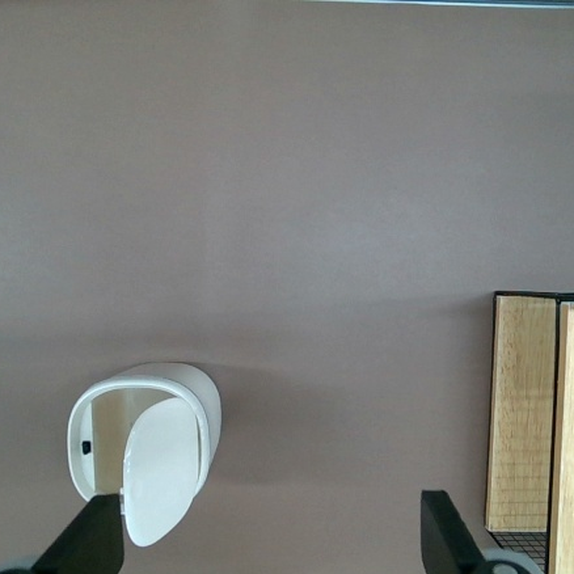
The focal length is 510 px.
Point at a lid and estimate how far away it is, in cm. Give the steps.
Position in the image: (155, 507)
Edge pixels: (161, 402), (161, 536)
Size in pixels = 536 - 402 = 134 px
True size ≈ 11.3 cm
Distance from the camera = focal length × true size / size in pixels = 510 × 11.3 / 134 = 43.0 cm
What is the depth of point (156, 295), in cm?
60.4
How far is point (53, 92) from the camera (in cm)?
58.4
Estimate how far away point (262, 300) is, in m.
0.608
